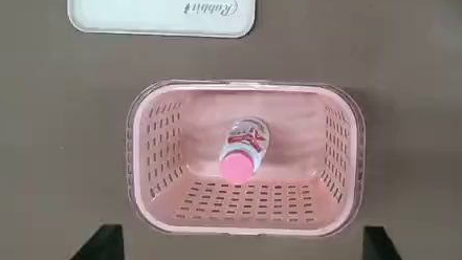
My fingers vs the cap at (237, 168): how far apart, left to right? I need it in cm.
Just about 3.3 cm to the left.
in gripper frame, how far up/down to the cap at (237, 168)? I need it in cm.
You'd move 7.0 cm down.
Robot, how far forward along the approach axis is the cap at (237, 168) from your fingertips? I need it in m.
Approx. 0.316 m.
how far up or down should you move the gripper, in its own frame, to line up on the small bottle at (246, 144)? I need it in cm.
Move the gripper 5.0 cm down.
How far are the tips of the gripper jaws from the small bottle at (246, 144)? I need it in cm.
Roughly 35.7 cm.
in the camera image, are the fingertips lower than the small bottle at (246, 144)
Yes.
